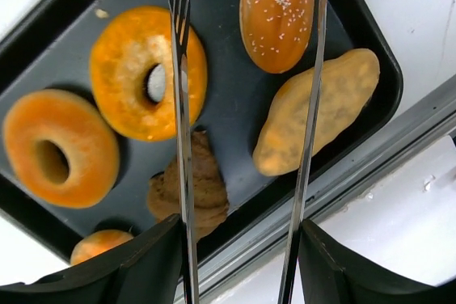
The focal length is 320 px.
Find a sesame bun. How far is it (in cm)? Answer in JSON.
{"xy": [276, 18], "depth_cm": 21.8}
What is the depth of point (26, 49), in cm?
23.4
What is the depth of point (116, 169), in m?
0.264
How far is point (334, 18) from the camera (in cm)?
26.4
